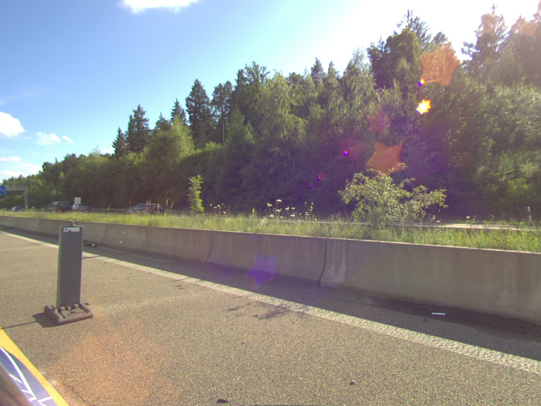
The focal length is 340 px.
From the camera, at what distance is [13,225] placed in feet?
85.9

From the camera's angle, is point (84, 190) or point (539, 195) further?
point (84, 190)

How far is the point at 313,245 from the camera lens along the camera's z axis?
20.7ft

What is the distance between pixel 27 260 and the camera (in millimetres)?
9854

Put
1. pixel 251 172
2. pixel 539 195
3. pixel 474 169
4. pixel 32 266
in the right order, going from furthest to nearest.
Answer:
1. pixel 251 172
2. pixel 474 169
3. pixel 539 195
4. pixel 32 266

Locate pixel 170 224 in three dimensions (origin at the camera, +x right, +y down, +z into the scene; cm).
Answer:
(-299, 64, 1033)

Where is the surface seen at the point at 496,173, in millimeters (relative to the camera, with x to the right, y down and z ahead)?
(16105, -2041, 23303)

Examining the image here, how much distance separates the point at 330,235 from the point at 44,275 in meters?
6.15

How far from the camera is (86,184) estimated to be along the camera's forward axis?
7456cm

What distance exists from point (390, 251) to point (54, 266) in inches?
321

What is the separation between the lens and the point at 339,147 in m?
31.0

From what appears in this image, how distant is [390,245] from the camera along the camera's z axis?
208 inches

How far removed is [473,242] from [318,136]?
88.2 feet

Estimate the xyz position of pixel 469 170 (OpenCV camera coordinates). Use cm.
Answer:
(1530, -247, 2525)

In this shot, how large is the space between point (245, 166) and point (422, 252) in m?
39.5

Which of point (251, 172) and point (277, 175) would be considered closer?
point (277, 175)

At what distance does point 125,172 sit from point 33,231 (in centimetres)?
4432

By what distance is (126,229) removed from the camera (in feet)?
39.7

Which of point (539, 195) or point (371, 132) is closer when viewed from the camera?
point (539, 195)

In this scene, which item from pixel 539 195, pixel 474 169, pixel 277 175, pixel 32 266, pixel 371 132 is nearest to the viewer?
pixel 32 266

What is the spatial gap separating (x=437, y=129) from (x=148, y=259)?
2300cm

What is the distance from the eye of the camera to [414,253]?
197 inches

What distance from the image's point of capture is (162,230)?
10.3 metres
